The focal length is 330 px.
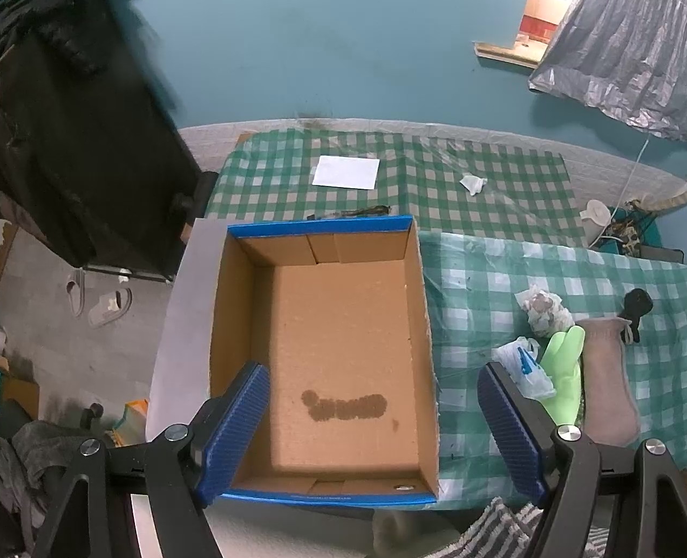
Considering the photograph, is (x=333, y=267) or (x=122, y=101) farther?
(x=122, y=101)

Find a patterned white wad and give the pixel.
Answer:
(544,309)

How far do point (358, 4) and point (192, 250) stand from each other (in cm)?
68.4

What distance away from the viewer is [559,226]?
82.9cm

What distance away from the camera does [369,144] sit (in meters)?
0.98

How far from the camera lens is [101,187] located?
0.74 meters

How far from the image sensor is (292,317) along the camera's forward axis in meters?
0.45

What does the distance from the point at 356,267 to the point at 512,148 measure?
0.83m

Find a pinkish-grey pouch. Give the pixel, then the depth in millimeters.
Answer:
(608, 382), 318 millimeters

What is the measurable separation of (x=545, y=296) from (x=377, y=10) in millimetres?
748

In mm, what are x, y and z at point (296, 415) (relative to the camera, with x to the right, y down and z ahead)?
(-63, 174, 394)

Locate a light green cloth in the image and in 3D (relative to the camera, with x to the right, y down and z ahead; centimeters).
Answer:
(564, 372), at (28.6, 12.4, 34.9)

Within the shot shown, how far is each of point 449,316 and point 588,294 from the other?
245mm

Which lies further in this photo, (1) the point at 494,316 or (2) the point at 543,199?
(2) the point at 543,199

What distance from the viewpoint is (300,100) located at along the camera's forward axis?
92.6 centimetres

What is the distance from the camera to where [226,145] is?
1131mm

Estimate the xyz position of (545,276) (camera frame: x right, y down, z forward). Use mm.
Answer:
(307, -4, 437)

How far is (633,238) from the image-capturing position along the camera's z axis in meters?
1.06

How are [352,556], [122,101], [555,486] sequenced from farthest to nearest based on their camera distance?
[122,101]
[352,556]
[555,486]

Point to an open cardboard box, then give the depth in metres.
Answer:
[341, 344], 0.426 metres

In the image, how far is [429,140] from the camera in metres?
0.97
